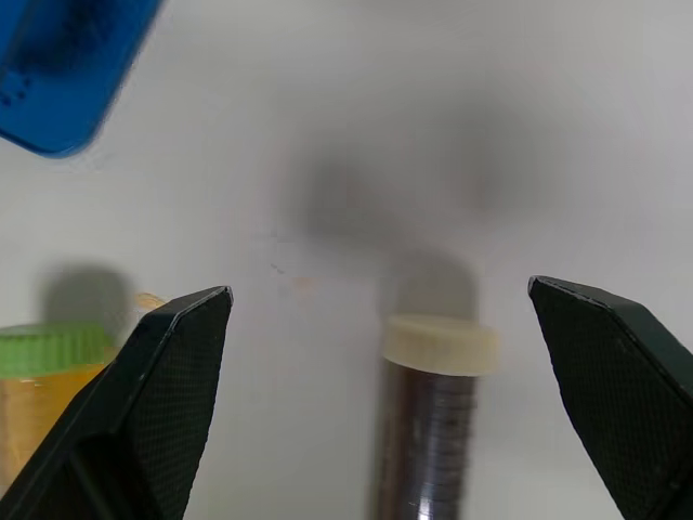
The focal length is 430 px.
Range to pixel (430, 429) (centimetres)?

12.9 centimeters.

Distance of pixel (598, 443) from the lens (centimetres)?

7.4 centimeters.

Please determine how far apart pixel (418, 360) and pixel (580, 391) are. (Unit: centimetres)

5.4 centimeters.

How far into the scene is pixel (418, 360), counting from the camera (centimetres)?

12.8 centimeters.

